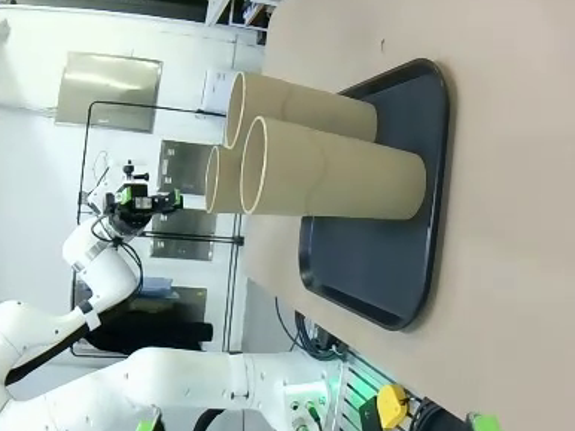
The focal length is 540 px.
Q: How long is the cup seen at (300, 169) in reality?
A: Around 6.7 inches
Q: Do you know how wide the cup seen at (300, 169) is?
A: Around 2.8 inches
